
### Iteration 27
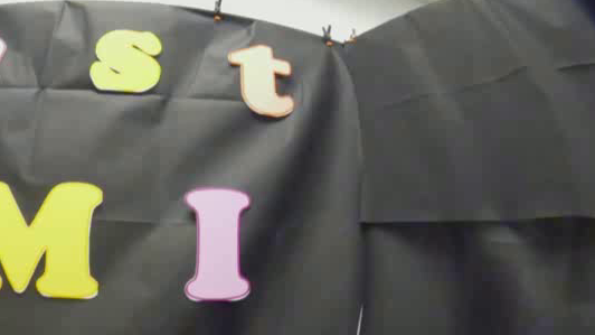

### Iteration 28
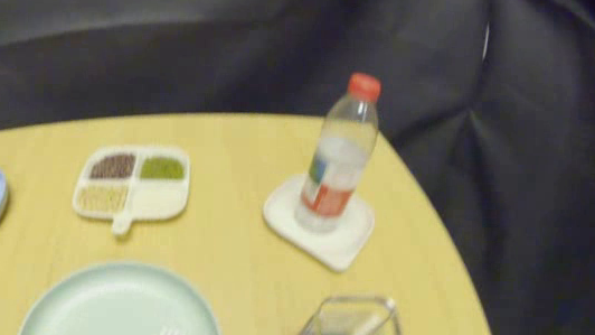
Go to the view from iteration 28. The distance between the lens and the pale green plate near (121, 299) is 0.30 m.
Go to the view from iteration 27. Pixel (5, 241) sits 0.53 m from the camera.
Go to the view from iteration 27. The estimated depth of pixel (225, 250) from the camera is 0.79 m.
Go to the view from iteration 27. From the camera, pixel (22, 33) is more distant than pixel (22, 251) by 0.13 m.
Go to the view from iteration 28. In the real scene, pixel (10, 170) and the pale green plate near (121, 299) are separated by 0.35 m, point to point.
